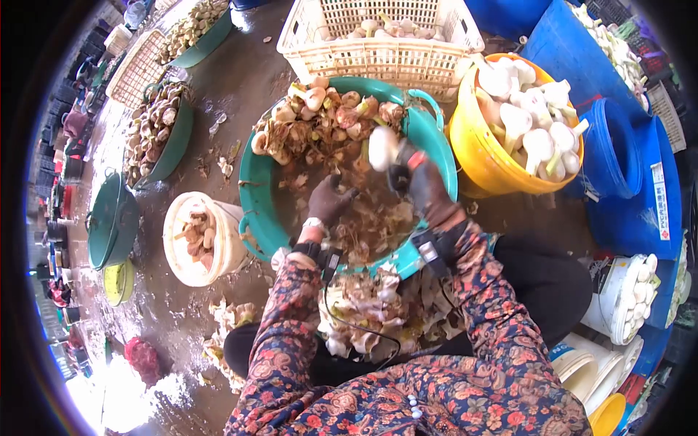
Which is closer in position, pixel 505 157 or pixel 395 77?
pixel 505 157

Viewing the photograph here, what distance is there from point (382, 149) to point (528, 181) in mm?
260

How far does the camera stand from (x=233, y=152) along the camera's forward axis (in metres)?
0.70

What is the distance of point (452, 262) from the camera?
0.29 m

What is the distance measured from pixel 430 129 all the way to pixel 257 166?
46.6 cm

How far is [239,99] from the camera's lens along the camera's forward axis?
70.4 cm

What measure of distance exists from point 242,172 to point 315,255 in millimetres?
327

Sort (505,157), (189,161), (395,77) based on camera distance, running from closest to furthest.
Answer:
(505,157) < (395,77) < (189,161)

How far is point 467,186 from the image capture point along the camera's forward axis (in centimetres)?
62.1

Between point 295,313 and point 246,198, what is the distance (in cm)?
34.0

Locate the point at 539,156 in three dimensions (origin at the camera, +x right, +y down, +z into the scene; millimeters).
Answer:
(294, -110, 289)

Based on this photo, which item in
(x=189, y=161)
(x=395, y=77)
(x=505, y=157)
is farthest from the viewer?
(x=189, y=161)

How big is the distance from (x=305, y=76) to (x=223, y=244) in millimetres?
495

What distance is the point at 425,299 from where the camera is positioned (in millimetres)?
577

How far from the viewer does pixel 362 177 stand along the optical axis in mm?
591

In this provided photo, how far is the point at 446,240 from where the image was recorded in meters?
0.28

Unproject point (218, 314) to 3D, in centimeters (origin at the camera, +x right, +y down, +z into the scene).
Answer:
(-56.2, 35.2, 65.3)

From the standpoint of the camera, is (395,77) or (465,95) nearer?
(465,95)

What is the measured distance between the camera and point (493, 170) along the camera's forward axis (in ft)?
1.19

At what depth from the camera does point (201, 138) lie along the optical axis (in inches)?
27.81

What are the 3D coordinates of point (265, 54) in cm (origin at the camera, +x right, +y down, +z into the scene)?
(-44.1, -71.8, 69.5)

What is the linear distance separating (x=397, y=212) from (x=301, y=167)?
0.30 m

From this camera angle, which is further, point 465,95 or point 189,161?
point 189,161
